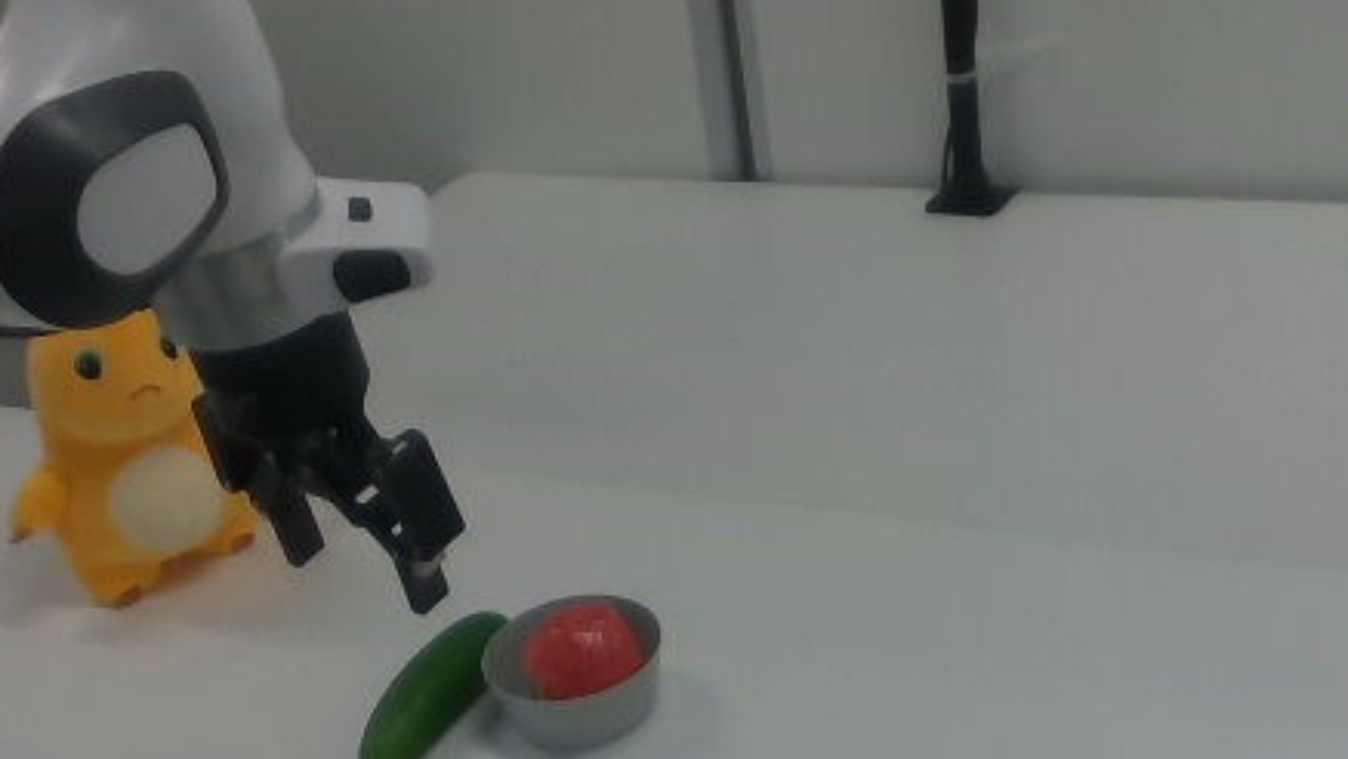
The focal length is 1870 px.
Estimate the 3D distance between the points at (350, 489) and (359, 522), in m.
0.02
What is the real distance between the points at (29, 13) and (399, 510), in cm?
26.9
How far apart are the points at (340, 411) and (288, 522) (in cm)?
12.1
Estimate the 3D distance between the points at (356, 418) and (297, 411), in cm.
3.1
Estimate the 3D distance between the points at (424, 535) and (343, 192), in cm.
16.1
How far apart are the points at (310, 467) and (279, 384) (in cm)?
5.5
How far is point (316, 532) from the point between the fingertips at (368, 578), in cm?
4.5
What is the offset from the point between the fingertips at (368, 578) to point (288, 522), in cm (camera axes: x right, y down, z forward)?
-4.2, -2.9, 0.4
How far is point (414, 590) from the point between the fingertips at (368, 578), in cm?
5.3
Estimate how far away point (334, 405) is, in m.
0.86
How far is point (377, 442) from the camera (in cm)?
87.5
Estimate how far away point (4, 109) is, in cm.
69.6
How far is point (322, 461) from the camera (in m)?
0.89
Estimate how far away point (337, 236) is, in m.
0.81
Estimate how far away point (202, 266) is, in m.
0.80
